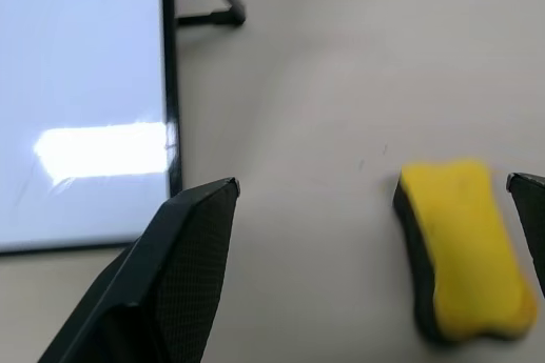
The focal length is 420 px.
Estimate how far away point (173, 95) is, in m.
0.173
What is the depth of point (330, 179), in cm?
19.2
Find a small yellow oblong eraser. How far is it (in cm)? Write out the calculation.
Pixel: (463, 244)
Opposite edges: (446, 162), (479, 336)
Apparent size = √((479 - 446)² + (336 - 162)²) = 177 px
Physical size ≈ 6.9 cm
Depth = focal length × physical size / apparent size = 420 × 6.9 / 177 = 16.4 cm
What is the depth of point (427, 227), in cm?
16.0
